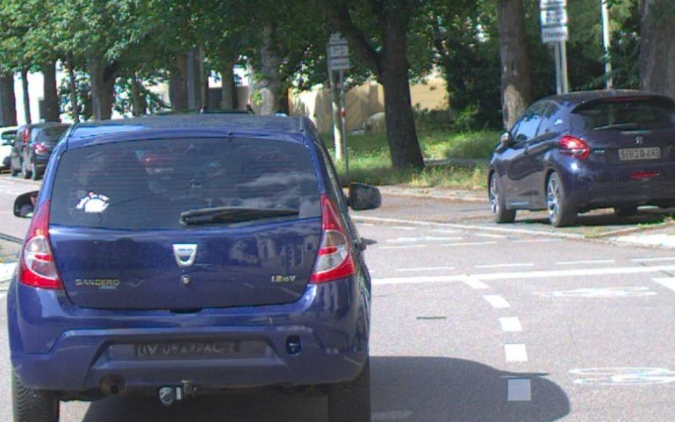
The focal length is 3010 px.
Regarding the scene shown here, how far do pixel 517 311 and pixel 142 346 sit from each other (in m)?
7.62

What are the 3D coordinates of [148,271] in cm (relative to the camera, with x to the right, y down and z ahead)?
(-85, 27, 1350)

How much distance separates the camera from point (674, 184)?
3230 cm

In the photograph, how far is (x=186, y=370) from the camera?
44.6ft

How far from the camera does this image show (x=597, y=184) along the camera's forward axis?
32.2 m

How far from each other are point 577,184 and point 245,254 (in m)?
19.5

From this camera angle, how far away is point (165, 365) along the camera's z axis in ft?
44.4

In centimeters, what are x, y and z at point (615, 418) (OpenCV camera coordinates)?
(136, 101, 1483)

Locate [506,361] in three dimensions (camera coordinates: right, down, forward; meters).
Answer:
(0.99, 0.87, 17.66)

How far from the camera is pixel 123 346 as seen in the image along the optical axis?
13477mm

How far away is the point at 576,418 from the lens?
1494cm

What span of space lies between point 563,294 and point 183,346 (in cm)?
915

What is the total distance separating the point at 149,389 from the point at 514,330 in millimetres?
6307

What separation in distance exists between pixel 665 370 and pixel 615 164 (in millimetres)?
15379

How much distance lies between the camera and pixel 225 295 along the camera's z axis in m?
13.5

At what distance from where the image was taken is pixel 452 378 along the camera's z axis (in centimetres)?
1664

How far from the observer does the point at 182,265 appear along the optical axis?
13.5m
